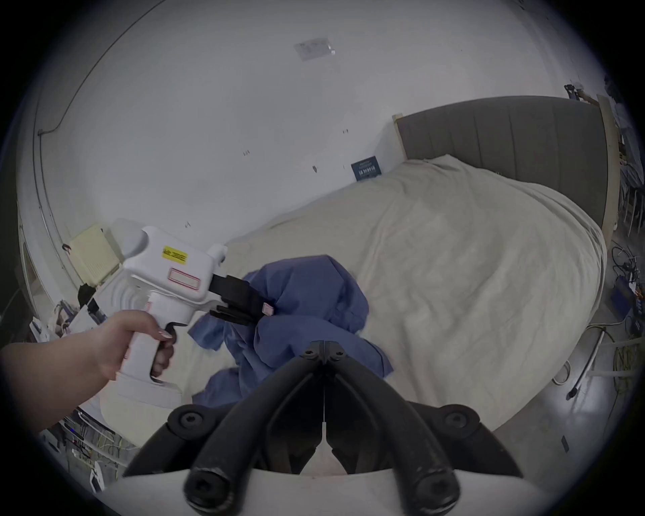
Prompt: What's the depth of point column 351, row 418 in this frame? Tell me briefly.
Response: Its depth is about 0.063 m.

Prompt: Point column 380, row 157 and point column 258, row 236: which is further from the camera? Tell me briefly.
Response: Farther: point column 380, row 157

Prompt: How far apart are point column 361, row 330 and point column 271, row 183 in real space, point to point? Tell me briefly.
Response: Straight line: 1.079 m.

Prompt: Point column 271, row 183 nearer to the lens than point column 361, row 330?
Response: nope

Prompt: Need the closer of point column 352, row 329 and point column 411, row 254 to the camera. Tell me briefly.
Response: Should be point column 352, row 329.

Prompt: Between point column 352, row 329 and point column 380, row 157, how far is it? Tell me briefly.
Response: Looks like 1.168 m.

